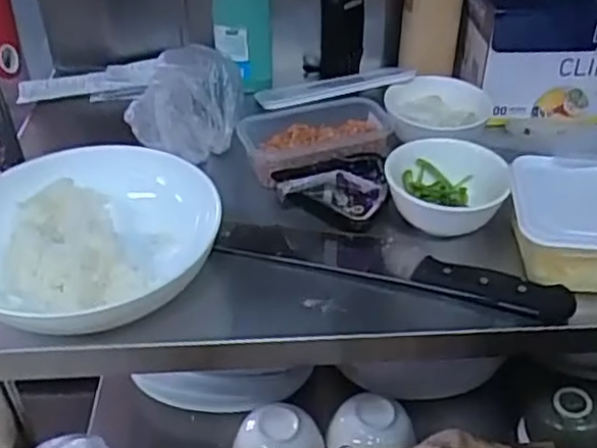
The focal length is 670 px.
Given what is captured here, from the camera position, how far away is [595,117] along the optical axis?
2.616ft

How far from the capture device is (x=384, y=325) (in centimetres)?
54.1

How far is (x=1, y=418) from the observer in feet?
2.10

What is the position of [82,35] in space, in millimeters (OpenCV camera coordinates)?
(-341, -300, 1090)

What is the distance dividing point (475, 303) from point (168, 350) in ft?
0.82

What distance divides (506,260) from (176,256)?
30.5 cm

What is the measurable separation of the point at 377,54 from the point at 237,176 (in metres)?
0.31

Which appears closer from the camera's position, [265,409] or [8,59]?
[8,59]

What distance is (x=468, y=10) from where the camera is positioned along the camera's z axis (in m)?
0.78

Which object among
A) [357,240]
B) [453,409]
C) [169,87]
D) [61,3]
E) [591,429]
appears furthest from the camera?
[61,3]

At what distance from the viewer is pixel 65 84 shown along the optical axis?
2.844 ft

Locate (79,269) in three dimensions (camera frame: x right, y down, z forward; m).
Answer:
(-0.176, 0.037, 0.558)

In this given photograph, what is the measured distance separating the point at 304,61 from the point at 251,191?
0.910 ft

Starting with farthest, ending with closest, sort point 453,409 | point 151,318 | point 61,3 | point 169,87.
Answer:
1. point 61,3
2. point 453,409
3. point 169,87
4. point 151,318

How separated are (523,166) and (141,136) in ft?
1.31

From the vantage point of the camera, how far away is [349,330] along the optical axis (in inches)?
21.29

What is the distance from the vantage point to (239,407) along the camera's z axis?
0.89m

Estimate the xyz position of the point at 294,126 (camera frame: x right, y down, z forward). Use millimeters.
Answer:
(-4, -105, 723)

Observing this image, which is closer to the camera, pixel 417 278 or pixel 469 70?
pixel 417 278

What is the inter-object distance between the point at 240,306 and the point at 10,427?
0.26 meters

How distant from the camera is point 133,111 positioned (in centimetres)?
71.0

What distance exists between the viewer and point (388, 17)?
849 millimetres

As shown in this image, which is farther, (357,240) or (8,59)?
(357,240)
